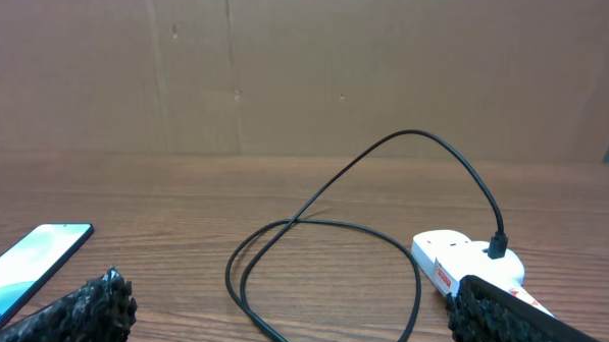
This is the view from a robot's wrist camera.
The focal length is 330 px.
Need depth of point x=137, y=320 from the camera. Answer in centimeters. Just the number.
30.0

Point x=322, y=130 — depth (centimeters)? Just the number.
61.7

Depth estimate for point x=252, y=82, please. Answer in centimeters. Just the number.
59.1

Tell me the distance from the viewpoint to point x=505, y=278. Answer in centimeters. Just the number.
27.4

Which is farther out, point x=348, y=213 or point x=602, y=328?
point x=348, y=213

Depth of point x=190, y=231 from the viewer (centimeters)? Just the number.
42.2

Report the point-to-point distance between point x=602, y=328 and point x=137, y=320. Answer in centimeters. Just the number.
41.1

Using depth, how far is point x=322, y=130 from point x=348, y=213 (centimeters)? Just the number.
21.0

